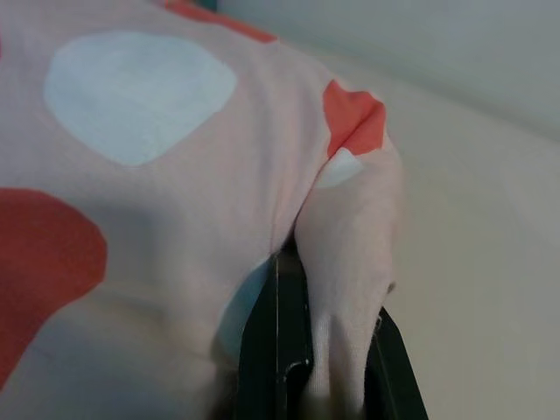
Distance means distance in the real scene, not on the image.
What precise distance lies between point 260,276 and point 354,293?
0.089 ft

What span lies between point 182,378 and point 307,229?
45mm

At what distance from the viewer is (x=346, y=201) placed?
94 mm

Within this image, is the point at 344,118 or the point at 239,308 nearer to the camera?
the point at 239,308

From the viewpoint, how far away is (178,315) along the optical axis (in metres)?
0.082

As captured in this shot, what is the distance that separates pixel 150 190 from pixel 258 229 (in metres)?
0.030

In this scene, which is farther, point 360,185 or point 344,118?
point 344,118

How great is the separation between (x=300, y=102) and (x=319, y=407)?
92mm

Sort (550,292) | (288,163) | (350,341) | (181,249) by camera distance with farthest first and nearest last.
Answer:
(550,292)
(288,163)
(181,249)
(350,341)

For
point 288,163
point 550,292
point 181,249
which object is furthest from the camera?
point 550,292

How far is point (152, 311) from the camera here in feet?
0.272

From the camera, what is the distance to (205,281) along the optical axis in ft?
0.284

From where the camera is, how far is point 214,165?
3.88 inches

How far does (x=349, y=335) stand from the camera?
2.55 inches

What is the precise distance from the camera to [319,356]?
6.5 cm

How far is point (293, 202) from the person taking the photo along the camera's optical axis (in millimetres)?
101

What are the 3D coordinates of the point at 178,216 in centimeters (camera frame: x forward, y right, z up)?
(8.9, -2.5, -0.3)

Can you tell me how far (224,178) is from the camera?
99 millimetres

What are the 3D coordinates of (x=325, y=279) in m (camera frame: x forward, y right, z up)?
(0.074, 0.010, -0.016)

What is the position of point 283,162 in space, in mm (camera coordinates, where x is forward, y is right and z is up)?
(107, 2, 13)

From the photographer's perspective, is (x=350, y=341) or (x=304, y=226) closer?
(x=350, y=341)

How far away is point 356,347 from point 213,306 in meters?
0.036

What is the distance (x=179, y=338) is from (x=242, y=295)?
0.057 feet
